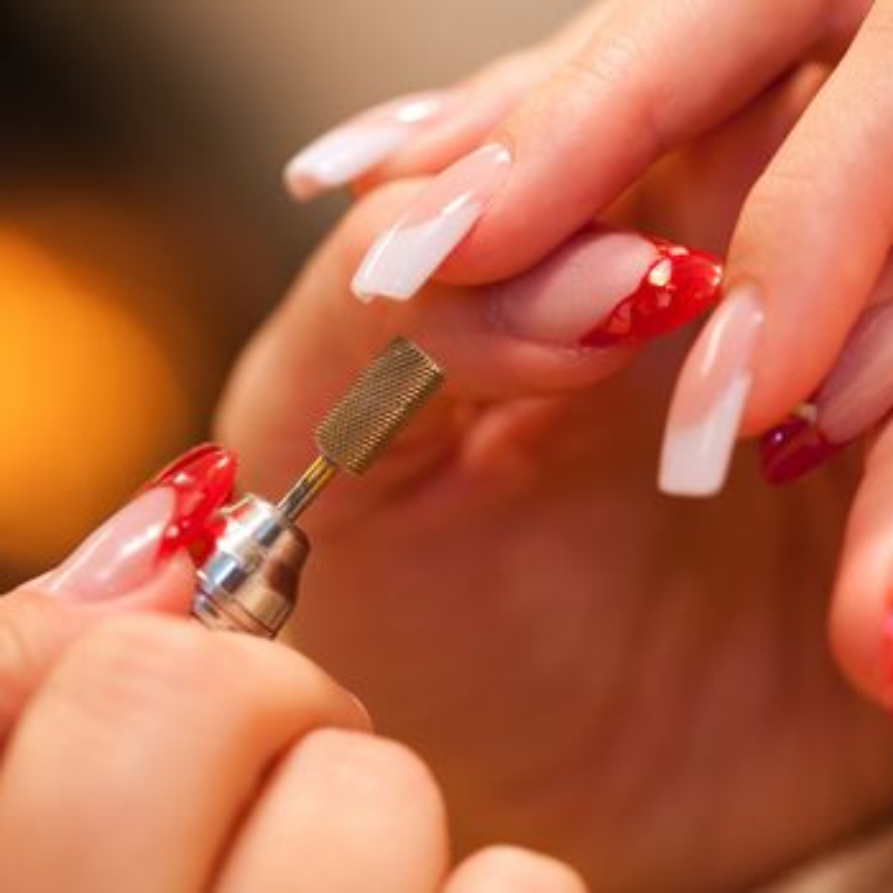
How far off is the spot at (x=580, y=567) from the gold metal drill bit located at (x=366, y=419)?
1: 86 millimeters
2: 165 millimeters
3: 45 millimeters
1
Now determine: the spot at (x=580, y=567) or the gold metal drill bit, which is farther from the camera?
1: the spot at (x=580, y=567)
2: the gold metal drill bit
1
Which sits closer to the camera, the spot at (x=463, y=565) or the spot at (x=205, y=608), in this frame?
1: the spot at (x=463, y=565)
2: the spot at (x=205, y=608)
2
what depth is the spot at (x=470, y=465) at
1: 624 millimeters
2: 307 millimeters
2
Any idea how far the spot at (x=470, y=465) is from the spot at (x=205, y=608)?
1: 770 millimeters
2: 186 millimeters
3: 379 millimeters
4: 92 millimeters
4
